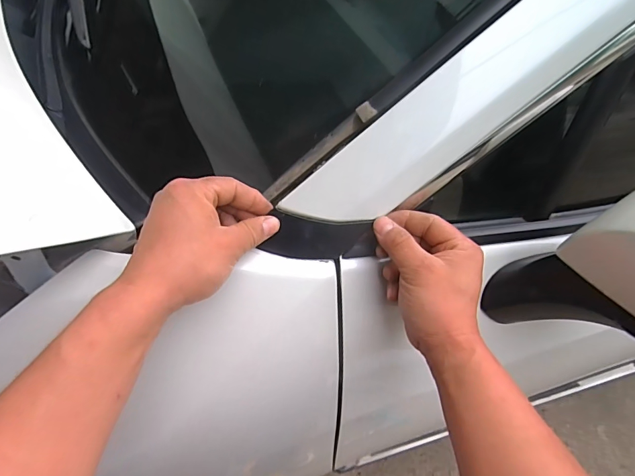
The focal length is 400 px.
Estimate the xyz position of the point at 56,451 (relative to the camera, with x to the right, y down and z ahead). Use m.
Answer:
(-0.144, 0.118, 0.220)

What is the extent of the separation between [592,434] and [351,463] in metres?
0.867

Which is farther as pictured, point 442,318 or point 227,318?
point 227,318

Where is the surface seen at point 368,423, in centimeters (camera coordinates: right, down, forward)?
(13.5, 48.9, 104.9)

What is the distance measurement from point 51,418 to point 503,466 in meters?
0.276

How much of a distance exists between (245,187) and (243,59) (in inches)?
61.77

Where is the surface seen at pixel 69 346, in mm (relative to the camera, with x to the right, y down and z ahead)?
(-148, 65, 237)

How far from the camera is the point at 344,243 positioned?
36.0 centimetres

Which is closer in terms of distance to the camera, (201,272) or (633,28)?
(201,272)

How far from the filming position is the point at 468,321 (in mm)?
315

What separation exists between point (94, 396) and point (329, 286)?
0.199 meters

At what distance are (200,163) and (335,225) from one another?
0.310 m

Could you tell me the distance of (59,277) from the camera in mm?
340

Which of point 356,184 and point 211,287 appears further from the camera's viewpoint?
point 356,184

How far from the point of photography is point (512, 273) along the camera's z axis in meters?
0.399

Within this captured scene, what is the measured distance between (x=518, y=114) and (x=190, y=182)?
27.4 centimetres

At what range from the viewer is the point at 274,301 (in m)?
0.356

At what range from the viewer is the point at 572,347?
81.5 centimetres

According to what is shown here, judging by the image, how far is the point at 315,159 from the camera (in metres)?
0.357

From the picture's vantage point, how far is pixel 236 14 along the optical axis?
157.9 centimetres

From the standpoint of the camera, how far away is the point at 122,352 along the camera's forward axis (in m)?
0.251
